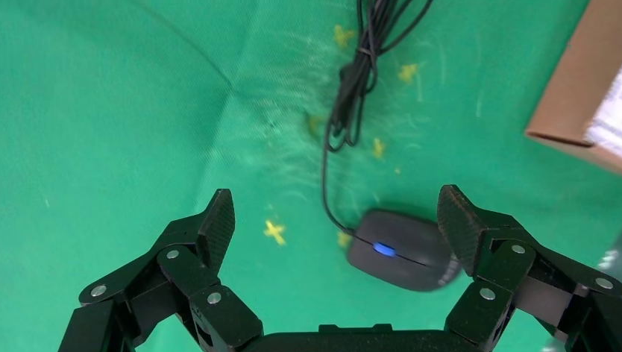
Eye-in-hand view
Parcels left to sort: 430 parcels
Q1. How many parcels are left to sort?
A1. 430 parcels

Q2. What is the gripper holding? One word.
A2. Nothing

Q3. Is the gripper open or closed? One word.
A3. Open

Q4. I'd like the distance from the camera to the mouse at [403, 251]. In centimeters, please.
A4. Approx. 26.3 centimeters

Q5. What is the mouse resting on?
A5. The mouse is on a green surface.

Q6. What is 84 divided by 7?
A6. 12

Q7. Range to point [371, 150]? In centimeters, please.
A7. Approx. 25.2 centimeters

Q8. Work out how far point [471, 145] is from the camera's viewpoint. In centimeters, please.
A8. Approx. 27.3 centimeters

